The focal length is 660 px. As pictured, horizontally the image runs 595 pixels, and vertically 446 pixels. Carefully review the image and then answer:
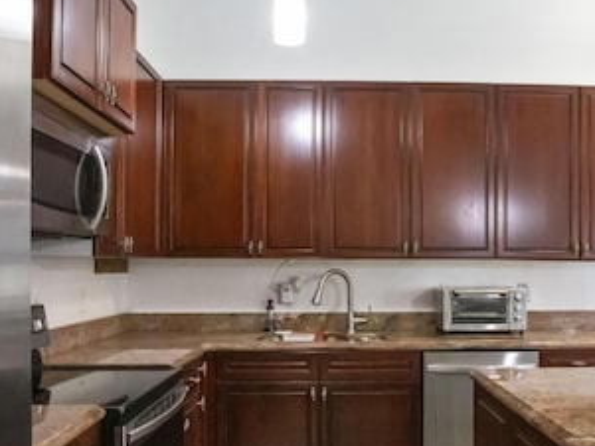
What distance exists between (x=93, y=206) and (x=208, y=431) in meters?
1.39

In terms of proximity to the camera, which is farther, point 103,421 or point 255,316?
point 255,316

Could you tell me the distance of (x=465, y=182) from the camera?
12.3 feet

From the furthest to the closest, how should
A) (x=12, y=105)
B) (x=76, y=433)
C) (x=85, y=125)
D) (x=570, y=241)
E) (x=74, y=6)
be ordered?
(x=570, y=241) > (x=85, y=125) > (x=74, y=6) > (x=76, y=433) > (x=12, y=105)

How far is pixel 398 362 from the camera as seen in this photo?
3392 mm

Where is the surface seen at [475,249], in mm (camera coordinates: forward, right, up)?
(3716, 1026, -156)

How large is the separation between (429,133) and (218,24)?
59.5 inches

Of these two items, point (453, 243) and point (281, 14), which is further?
point (453, 243)

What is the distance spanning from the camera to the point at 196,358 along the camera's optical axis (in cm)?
319

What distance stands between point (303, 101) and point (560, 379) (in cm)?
230

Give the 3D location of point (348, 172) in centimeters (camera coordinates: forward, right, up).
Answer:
(378, 30, 28)

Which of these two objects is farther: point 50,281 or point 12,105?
point 50,281

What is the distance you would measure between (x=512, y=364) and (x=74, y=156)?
91.4 inches

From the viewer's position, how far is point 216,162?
3846 mm

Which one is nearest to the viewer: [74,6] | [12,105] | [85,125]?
[12,105]

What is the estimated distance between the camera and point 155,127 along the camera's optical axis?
3.82 meters

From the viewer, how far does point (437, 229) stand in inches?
147

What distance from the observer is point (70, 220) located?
2.45m

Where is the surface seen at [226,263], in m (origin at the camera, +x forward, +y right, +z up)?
(4.19, -0.43, -0.26)

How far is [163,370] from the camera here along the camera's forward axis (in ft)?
8.39

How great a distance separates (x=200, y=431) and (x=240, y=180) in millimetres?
1400

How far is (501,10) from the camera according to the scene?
419 centimetres

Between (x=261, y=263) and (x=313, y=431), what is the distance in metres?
1.18
